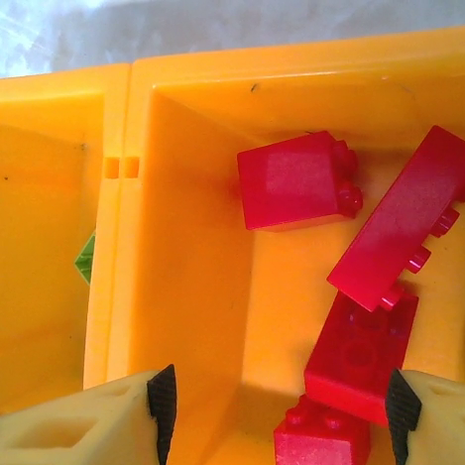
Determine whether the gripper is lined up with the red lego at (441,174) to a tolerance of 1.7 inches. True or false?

False.

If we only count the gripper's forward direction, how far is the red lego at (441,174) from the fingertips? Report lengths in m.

Around 0.056 metres forward.

